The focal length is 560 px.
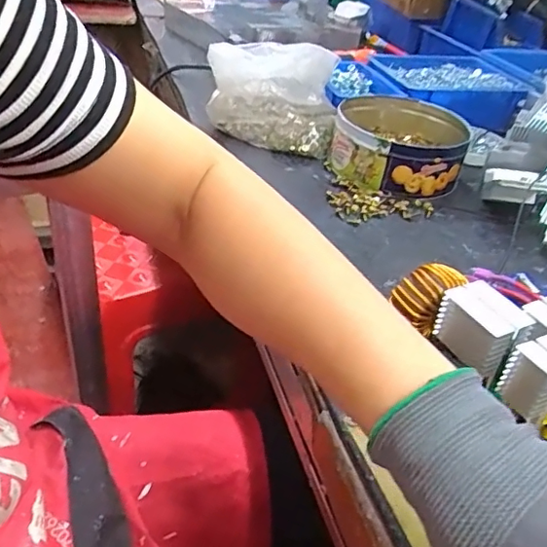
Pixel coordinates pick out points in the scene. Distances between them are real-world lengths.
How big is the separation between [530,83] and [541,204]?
0.787 ft

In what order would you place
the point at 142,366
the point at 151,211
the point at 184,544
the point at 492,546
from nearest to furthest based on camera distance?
the point at 492,546
the point at 151,211
the point at 184,544
the point at 142,366

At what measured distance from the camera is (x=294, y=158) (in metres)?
0.658

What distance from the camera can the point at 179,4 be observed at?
41.26 inches

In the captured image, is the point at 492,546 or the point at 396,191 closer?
the point at 492,546

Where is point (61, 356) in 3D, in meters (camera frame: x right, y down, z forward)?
(-0.257, 0.101, 0.681)

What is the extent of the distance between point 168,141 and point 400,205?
0.312m

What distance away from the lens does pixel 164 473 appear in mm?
464

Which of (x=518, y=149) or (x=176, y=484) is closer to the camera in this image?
(x=176, y=484)

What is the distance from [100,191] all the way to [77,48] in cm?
8.4

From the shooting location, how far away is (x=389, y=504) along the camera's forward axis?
304 mm

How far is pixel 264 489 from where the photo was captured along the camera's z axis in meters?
0.488

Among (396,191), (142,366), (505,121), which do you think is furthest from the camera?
(142,366)

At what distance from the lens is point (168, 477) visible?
46.4 centimetres

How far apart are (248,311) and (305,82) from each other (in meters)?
0.402

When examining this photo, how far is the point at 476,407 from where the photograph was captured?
0.221m

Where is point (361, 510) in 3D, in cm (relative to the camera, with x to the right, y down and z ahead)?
(4.9, 13.2, 31.4)

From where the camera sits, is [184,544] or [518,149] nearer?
[184,544]

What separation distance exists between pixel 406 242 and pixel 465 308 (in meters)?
0.195

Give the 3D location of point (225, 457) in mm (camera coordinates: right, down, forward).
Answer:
(-41, 158, 479)

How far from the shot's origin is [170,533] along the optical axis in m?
0.454

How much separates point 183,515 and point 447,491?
0.316 metres

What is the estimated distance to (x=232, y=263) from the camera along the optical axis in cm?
31.4
